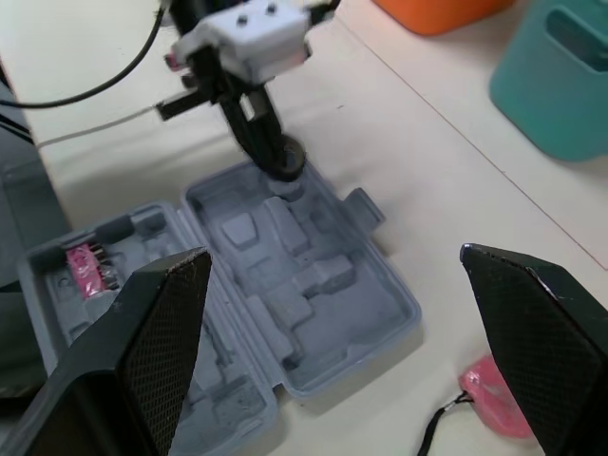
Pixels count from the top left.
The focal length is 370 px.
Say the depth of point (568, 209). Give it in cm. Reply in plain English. Point (568, 209) has a depth from the camera of 38.7cm.
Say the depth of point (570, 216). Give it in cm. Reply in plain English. Point (570, 216) has a depth from the camera of 38.3cm.
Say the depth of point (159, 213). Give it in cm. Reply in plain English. Point (159, 213) has a depth from the camera of 31.1cm.
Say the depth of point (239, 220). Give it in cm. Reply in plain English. Point (239, 220) has a depth from the camera of 32.6cm.
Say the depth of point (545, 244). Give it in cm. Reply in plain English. Point (545, 244) has a depth from the camera of 36.1cm.
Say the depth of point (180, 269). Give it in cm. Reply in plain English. Point (180, 269) has a depth from the camera of 8.0cm.
